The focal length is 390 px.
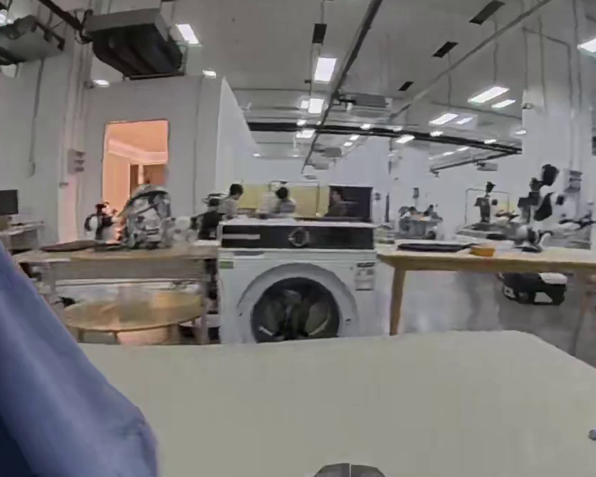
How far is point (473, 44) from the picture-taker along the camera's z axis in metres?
8.032

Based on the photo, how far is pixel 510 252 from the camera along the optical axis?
1621mm

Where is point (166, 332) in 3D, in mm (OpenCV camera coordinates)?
(-569, 382, 1604)

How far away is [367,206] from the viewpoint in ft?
25.440

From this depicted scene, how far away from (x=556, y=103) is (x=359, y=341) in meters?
6.652

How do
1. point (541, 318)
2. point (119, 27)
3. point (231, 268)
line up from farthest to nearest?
point (119, 27) → point (541, 318) → point (231, 268)

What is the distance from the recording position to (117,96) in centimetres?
602.4

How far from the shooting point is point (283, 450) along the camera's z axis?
19.56 inches

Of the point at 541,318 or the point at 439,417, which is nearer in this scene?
the point at 439,417

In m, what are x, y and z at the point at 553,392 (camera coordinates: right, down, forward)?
(0.497, 0.290, 0.617)

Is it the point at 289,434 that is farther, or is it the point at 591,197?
the point at 591,197

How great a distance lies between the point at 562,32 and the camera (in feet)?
17.565

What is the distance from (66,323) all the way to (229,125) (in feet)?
19.683

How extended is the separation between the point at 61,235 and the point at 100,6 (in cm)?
367.6

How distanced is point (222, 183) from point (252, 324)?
18.081ft

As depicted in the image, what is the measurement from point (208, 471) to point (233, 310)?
101.4 cm

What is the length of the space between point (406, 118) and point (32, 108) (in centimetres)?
743.6

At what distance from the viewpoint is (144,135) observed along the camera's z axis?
20.578 ft

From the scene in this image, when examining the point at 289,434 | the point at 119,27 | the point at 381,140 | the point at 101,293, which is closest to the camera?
the point at 289,434

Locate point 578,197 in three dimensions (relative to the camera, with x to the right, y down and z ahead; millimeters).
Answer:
(4627, -836, 5472)

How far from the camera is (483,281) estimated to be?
5.203m

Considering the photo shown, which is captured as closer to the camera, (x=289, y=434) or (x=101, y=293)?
(x=289, y=434)

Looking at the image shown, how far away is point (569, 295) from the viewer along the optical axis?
403.5 cm
